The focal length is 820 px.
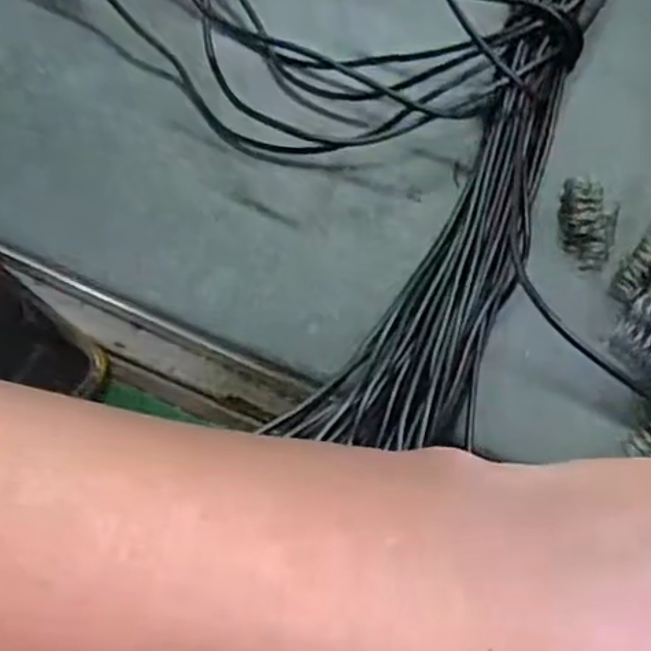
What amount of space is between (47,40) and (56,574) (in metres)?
0.277

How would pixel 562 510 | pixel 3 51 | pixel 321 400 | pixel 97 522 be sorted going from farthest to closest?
pixel 3 51
pixel 321 400
pixel 562 510
pixel 97 522

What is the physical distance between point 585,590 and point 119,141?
0.257 m

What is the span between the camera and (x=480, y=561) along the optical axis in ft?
0.517

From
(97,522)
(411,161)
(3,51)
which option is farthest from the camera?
(3,51)

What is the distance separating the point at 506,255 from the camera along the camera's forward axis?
29.2cm

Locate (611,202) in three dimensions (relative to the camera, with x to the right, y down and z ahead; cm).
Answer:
(10.8, -4.6, 30.2)

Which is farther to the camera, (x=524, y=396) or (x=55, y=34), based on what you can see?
(x=55, y=34)

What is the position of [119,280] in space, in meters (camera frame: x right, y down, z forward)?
(-0.075, -0.016, 0.323)

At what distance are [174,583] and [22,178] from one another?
0.236 meters

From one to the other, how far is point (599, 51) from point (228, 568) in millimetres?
273

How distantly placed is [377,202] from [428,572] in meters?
0.193

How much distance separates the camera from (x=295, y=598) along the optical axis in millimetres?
146

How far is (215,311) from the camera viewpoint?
313mm

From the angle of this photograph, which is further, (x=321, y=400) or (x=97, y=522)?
(x=321, y=400)

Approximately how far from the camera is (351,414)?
0.263 meters

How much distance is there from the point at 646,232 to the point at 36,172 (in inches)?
9.18

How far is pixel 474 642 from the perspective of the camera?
15.3 centimetres

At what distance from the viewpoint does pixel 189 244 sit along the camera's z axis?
322mm

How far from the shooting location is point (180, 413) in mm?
341

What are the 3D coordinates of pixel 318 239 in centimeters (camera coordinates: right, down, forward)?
(-0.2, -3.2, 31.9)

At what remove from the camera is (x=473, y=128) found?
1.062 ft

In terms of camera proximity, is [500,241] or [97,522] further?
[500,241]
